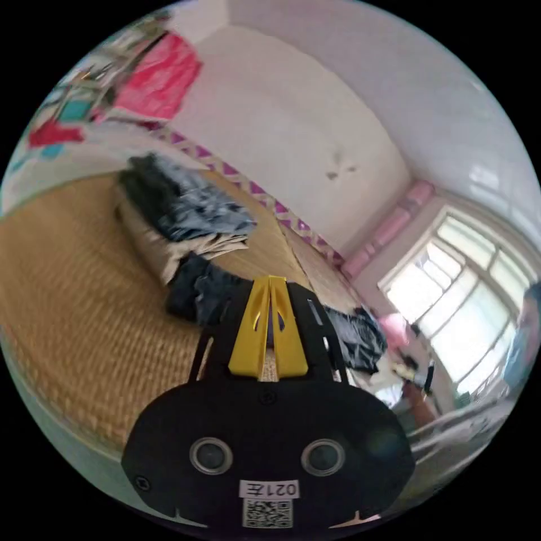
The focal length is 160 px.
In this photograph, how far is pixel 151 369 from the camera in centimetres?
14.5

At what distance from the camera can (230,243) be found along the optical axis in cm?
49.3

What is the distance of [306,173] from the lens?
1727 millimetres

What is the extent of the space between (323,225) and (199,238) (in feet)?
7.007

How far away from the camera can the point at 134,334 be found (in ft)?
0.524

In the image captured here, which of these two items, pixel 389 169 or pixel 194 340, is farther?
pixel 389 169

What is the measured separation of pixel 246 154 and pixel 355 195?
1.579 m

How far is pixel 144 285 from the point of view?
0.724 ft

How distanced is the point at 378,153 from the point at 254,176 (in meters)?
1.828

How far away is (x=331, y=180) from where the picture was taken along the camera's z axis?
1.801 m

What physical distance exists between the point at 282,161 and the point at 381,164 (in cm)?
149.4

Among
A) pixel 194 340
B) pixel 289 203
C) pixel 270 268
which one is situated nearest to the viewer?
pixel 194 340

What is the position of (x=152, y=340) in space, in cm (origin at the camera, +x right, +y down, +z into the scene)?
(-16.8, 9.2, 17.4)

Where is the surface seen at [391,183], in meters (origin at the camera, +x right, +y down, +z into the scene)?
(1.896, -1.439, 1.848)

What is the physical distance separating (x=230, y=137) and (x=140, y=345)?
2087 mm

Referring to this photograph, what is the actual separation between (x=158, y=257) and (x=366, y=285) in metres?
2.419

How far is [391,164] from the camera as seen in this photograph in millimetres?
1658

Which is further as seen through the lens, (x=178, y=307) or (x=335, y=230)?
(x=335, y=230)

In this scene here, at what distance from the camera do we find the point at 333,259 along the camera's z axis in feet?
8.242

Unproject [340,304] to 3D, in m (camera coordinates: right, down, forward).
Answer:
(0.433, 0.188, 0.958)

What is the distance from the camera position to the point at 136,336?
15.9 centimetres

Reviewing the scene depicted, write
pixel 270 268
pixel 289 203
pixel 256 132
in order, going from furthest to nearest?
1. pixel 289 203
2. pixel 256 132
3. pixel 270 268

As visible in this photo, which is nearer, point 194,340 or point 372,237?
point 194,340
